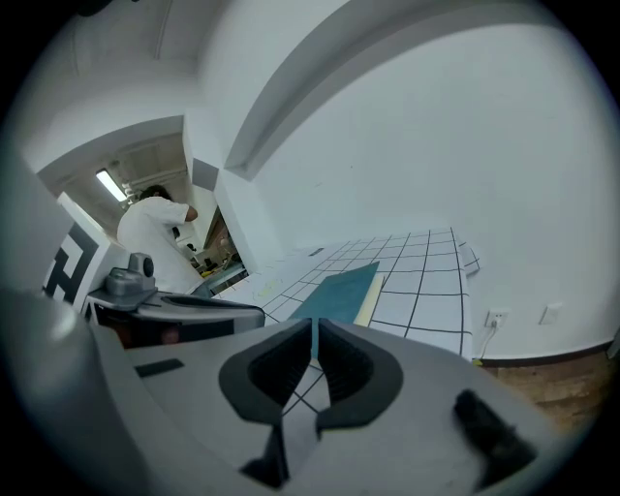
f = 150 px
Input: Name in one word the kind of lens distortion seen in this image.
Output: fisheye
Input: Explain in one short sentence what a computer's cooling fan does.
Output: It moves air to carry heat away from the computer's parts.
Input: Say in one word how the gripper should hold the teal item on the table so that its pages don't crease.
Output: gently
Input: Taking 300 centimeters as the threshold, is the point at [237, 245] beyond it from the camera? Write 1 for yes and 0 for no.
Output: 0
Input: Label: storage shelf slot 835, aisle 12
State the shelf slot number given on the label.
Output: slot 835
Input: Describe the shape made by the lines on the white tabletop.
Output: a grid of squares
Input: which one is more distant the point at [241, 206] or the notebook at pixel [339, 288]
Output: The point at [241, 206], I'd say.
